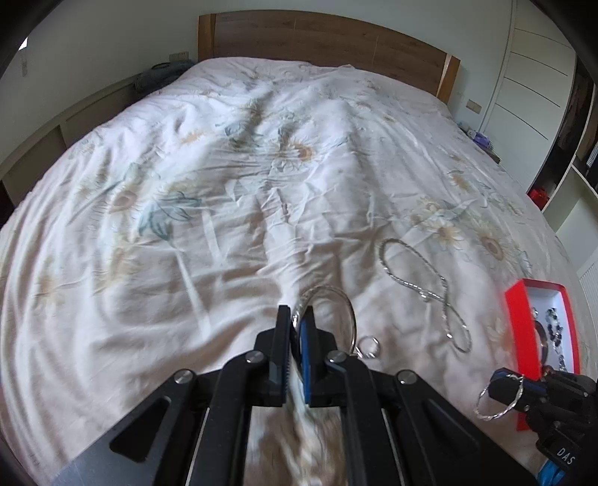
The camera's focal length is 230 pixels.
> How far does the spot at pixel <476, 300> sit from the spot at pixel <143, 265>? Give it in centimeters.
35.3 cm
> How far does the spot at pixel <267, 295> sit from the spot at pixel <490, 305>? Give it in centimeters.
26.1 cm
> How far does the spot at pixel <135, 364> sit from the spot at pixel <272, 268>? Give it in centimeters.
13.8 cm
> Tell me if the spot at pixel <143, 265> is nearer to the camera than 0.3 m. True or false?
true
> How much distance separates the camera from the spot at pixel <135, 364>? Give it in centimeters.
12.2 cm
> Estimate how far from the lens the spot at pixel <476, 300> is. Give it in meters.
0.207 m
